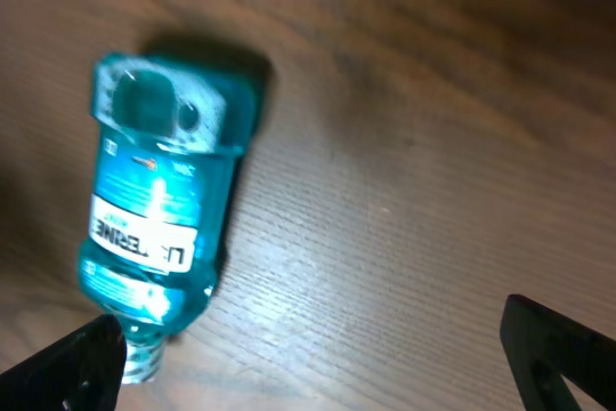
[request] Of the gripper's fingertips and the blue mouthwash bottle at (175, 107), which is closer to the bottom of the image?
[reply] the gripper's fingertips
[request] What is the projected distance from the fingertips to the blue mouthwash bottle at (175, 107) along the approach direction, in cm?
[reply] roughly 9.1 cm
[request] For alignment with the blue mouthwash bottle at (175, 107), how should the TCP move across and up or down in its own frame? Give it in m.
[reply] left 0.056 m, up 0.042 m
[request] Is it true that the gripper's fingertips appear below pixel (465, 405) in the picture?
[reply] no
